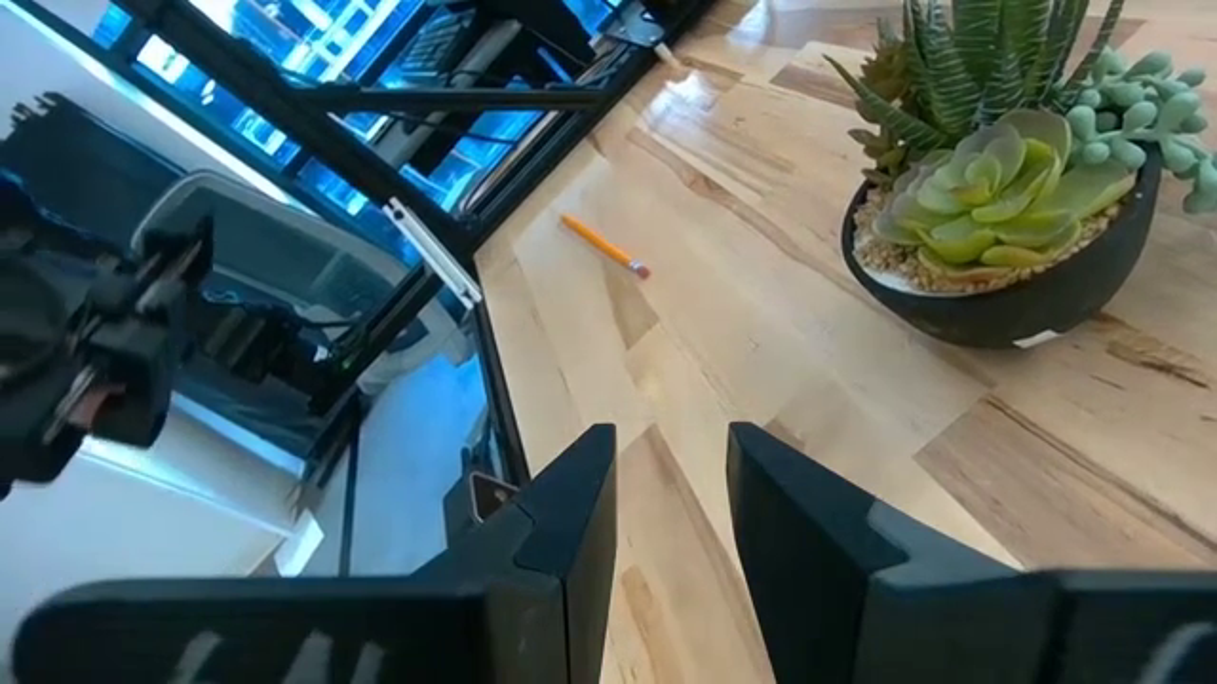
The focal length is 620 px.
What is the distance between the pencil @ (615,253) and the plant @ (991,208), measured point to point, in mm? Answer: I'd say 325 mm.
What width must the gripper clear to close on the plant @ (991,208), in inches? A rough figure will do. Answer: That'd be about 2 in.
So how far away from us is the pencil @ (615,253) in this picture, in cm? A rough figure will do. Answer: About 49 cm from the camera.
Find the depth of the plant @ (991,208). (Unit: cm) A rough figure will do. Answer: I'd say 19 cm.
